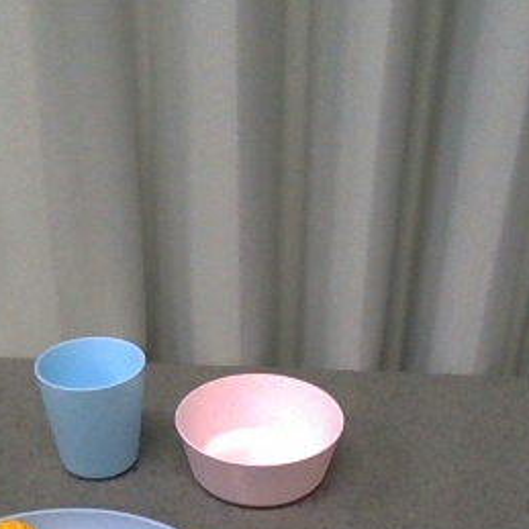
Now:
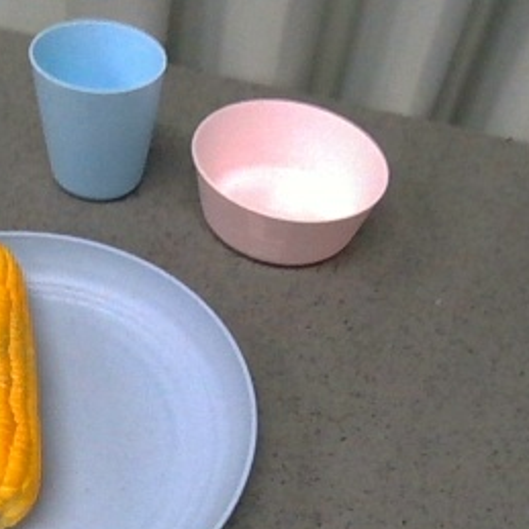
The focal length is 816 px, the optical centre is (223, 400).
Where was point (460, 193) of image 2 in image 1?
[414, 424]
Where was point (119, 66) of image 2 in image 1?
[108, 368]
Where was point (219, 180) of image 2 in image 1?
[203, 445]
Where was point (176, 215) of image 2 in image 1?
[171, 480]
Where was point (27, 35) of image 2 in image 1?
[31, 359]
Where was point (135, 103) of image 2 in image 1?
[124, 394]
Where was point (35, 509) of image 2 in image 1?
out of view
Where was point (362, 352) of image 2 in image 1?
out of view
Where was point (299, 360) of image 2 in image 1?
out of view
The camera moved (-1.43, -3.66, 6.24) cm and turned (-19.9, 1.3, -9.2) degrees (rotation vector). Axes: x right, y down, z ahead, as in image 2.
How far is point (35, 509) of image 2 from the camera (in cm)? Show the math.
Match in image 1: out of view, so can't triangulate
Estimated depth ≈ 35.7 cm
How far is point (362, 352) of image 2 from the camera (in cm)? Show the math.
Match in image 1: out of view, so can't triangulate
Estimated depth ≈ 45.4 cm
